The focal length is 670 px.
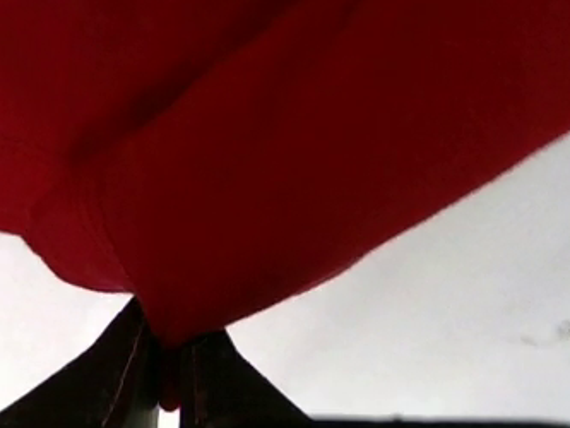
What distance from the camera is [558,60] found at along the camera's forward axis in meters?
0.149

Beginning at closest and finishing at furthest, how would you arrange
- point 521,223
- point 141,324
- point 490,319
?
point 141,324
point 521,223
point 490,319

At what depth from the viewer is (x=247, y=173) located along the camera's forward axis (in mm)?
154

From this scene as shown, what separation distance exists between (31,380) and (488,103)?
0.184 meters

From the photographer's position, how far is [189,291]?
140 mm

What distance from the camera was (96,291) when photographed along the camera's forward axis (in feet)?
0.679

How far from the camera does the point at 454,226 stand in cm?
19.5

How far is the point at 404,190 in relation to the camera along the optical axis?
0.530ft

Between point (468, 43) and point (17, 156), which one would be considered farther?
point (17, 156)

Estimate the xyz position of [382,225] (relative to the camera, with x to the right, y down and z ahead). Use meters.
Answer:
(0.023, 0.003, 0.167)

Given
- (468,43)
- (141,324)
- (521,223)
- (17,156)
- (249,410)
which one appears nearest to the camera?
(249,410)

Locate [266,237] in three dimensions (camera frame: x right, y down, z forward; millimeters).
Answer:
(-5, 5, 155)

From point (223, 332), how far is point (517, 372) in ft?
0.492

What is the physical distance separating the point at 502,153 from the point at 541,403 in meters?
0.123

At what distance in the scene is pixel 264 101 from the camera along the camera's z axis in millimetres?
152

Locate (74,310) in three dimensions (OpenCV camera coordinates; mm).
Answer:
(-70, 32, 215)

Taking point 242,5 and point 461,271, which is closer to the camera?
point 242,5

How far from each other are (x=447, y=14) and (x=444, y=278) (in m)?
0.088

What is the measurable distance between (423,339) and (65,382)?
155mm

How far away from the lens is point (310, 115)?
0.501ft

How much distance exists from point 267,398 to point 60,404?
0.089ft

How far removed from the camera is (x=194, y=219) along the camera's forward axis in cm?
15.2

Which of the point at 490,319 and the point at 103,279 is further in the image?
the point at 490,319
